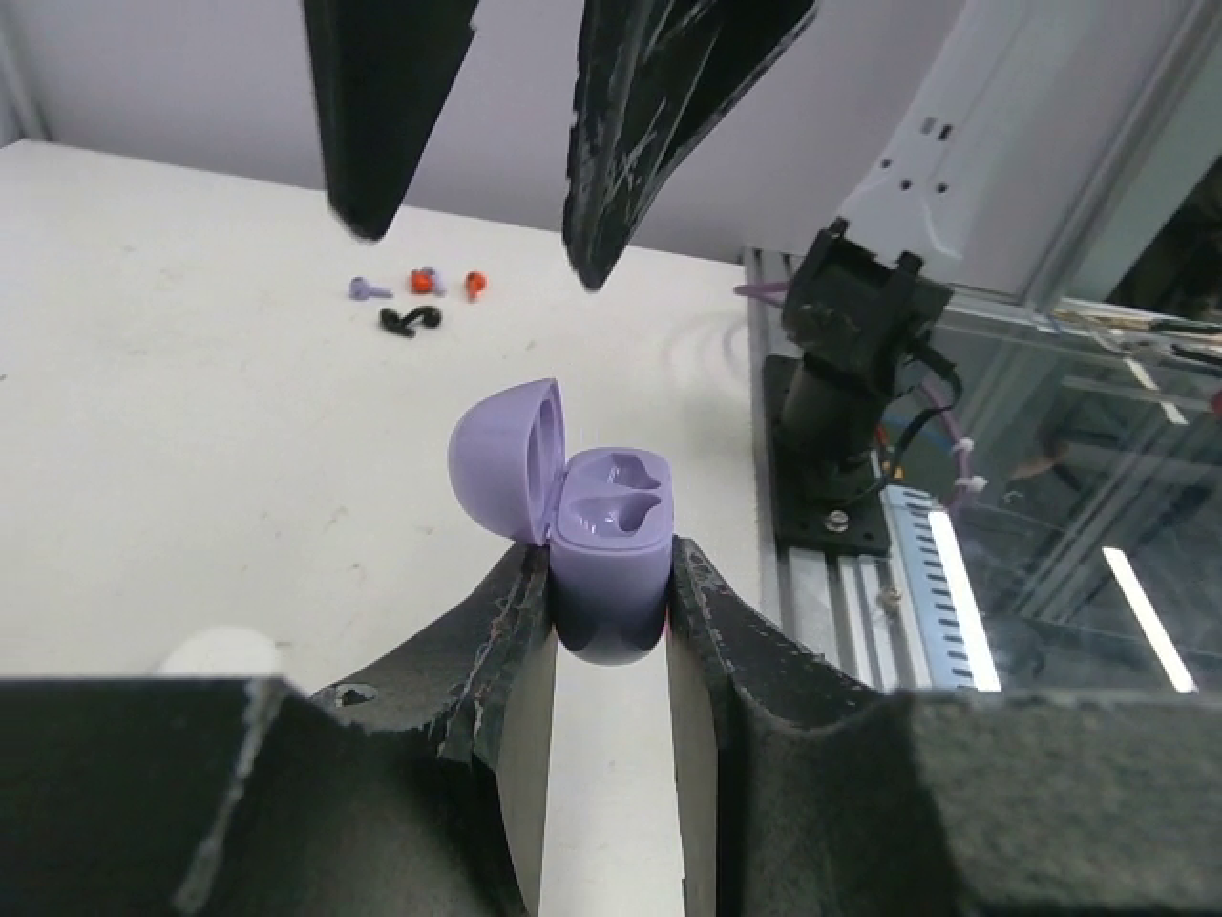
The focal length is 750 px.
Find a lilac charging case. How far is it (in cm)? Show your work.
Position in the image: (600, 511)
Edge pixels: (497, 394), (663, 618)
Size in the image = sqrt((663 - 497)^2 + (618 - 394)^2) = 279 px
Real size ≈ 4.7 cm
Depth = focal length * real size / size in the image = 750 * 4.7 / 279 = 12.6 cm
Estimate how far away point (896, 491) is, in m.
0.494
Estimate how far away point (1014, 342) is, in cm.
68.2
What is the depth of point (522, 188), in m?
0.733
